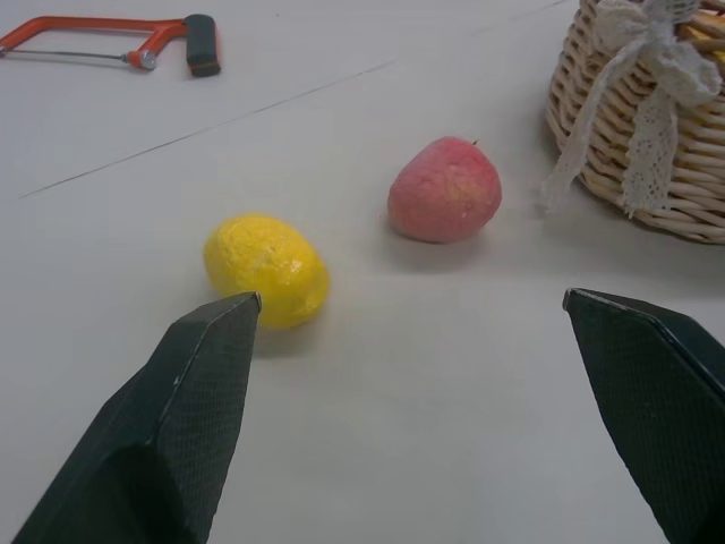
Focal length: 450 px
Tell me the distance from the viewpoint to point (627, 100).
A) 33.6 centimeters B) 10.4 centimeters C) 15.4 centimeters D) 22.8 centimeters
Answer: D
Does point (689, 40) sit beyond the 45 centimeters mark from the camera?
A) Yes B) No
Answer: B
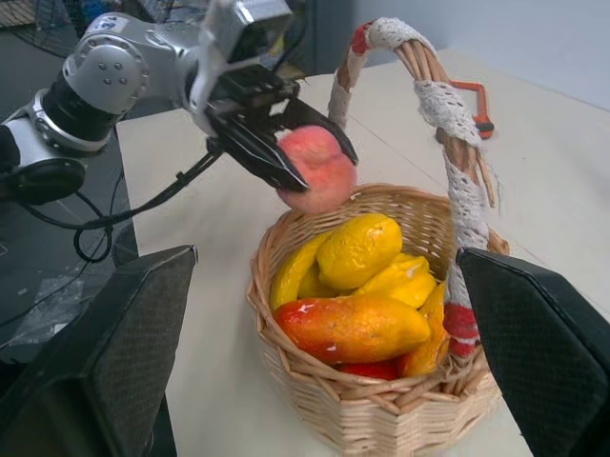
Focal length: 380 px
Tell me the distance from the viewpoint to point (379, 386).
A) 20.4 centimeters B) 12.7 centimeters
Answer: A
Does point (487, 189) sit beyond the 7 centimeters mark from the camera?
A) No B) Yes
Answer: B
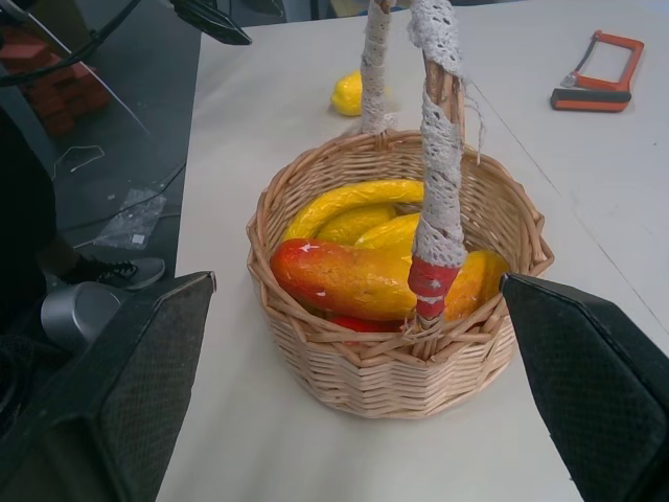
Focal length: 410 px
Tell me the distance from the viewpoint to point (189, 226).
A) 40.7 centimeters B) 26.7 centimeters
Answer: A
Does point (253, 482) sit beyond the 20 centimeters mark from the camera?
A) No B) Yes
Answer: B
